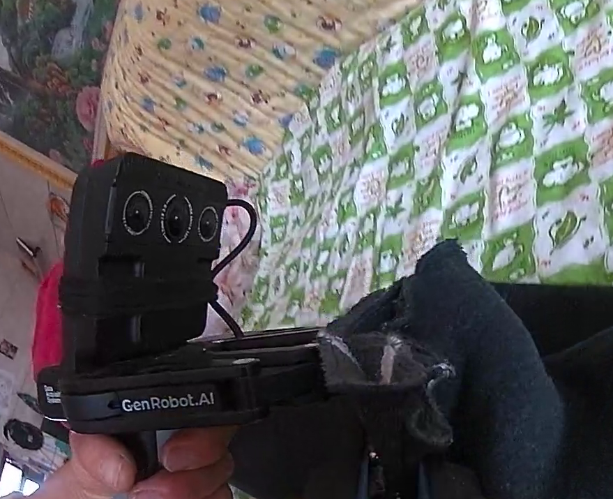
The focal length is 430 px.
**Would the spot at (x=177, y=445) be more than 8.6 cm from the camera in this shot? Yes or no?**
Yes

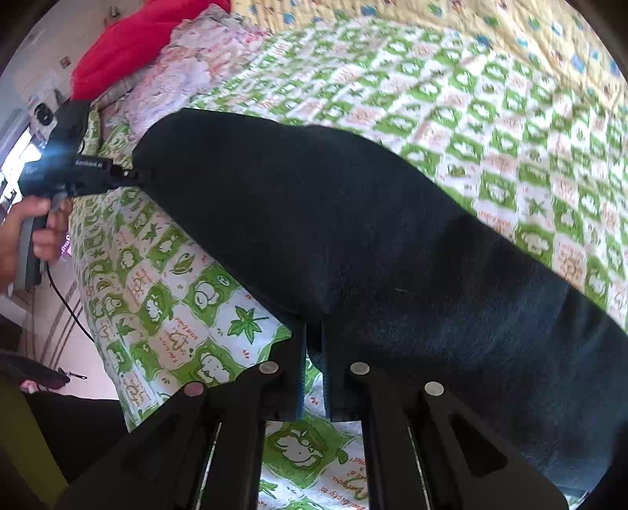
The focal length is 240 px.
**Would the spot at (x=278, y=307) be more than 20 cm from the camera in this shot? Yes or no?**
No

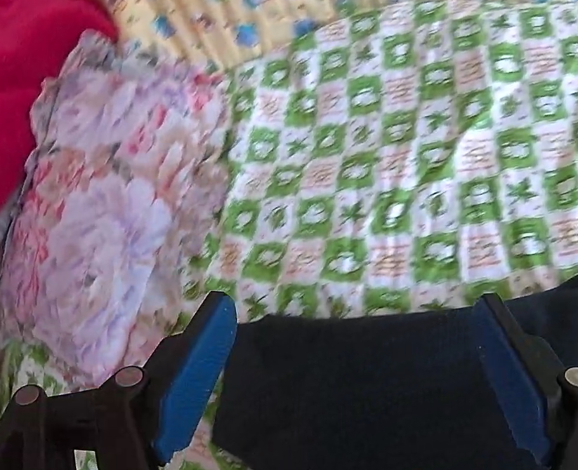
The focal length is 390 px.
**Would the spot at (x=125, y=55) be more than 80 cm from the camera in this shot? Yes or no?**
No

